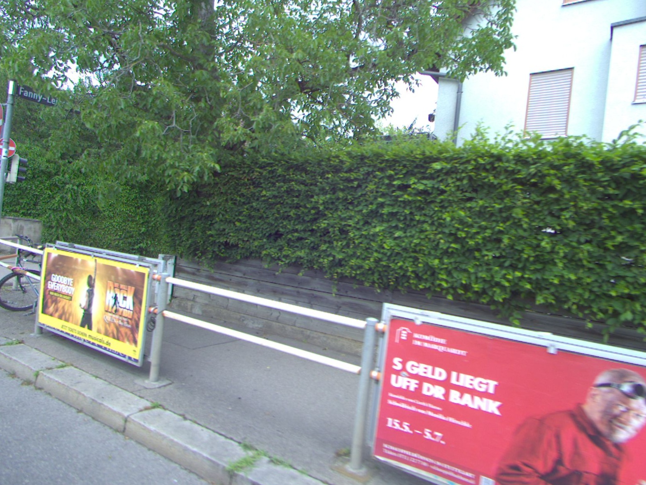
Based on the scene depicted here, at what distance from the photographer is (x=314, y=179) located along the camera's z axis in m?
5.54

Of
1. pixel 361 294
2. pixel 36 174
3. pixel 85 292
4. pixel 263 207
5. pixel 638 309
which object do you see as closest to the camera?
pixel 638 309

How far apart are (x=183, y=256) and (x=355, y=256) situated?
3.48 m

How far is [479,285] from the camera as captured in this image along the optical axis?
450 centimetres

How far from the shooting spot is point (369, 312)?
17.7ft

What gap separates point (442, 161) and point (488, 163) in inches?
21.1

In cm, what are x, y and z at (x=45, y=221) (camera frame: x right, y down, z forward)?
(-956, -69, 1411)

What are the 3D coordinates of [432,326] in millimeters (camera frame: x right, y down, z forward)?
(1366, 1002, 5017)

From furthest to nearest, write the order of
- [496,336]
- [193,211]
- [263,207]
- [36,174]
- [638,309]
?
[36,174] → [193,211] → [263,207] → [496,336] → [638,309]

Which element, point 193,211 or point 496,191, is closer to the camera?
point 496,191

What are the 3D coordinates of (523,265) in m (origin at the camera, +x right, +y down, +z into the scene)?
(2.12, 0.23, 4.27)

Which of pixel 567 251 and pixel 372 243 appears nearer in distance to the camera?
pixel 567 251

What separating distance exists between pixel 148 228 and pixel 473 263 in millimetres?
15481

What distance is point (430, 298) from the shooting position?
4887 mm

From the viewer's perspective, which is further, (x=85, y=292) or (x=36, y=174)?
(x=36, y=174)

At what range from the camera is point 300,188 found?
5.57 metres

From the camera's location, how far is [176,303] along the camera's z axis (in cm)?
701

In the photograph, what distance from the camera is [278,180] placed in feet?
19.2

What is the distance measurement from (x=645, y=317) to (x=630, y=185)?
1.20 metres

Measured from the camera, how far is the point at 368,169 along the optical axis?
5131 millimetres

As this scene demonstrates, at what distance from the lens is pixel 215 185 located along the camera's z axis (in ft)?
21.5

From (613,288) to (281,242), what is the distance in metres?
3.93

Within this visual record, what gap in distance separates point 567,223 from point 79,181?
15.8 metres
